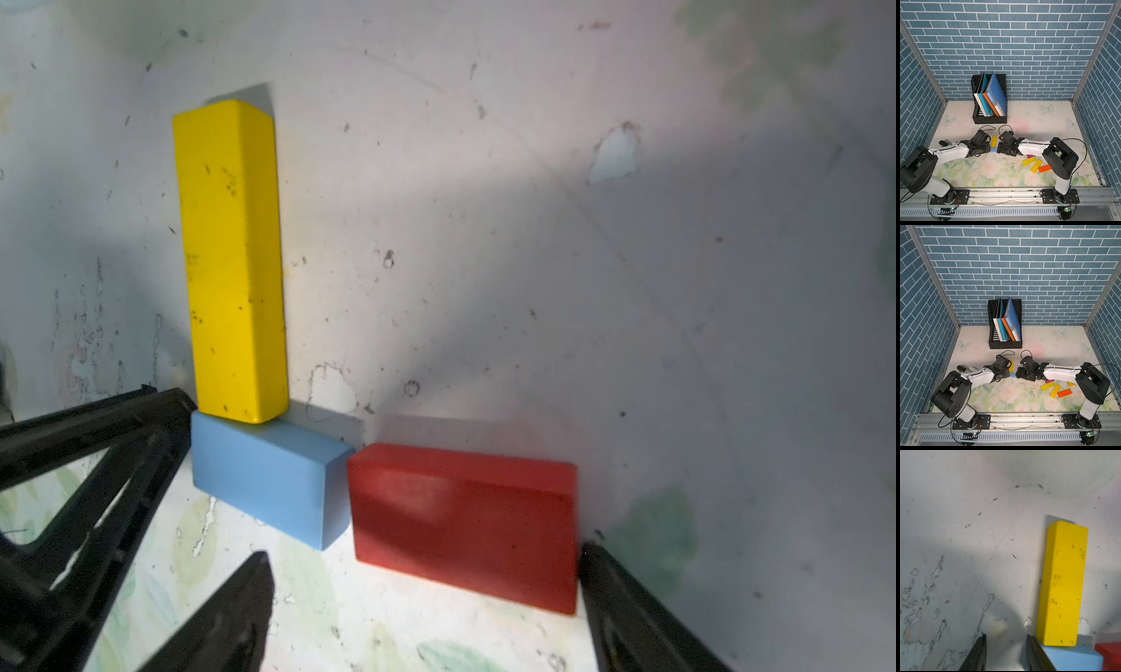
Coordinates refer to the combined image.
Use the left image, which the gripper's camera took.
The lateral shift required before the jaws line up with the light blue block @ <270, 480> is 46 millimeters to the left.
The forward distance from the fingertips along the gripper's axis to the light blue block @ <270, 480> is 26 millimeters.
